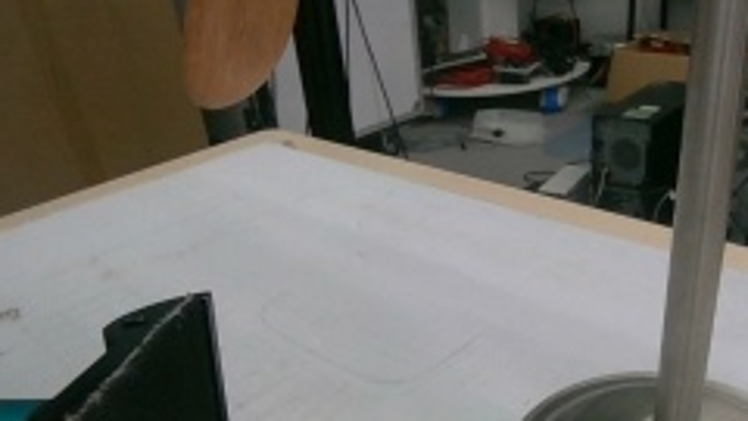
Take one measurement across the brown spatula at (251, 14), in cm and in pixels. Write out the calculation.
True size: about 3.6 cm
Endpoints: (187, 5), (291, 20)
Size in the image = sqrt((291 - 187)^2 + (20 - 5)^2) = 105 px
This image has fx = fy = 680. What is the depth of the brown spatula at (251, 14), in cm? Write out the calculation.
Depth = focal length * true size / size in the image = 680 * 3.6 / 105 = 23.3 cm
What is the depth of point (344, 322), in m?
0.434
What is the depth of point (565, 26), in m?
3.180
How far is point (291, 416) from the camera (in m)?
0.359
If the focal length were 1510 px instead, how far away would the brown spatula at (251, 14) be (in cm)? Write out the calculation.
Depth = focal length * true size / size in the image = 1510 * 3.6 / 105 = 51.8 cm
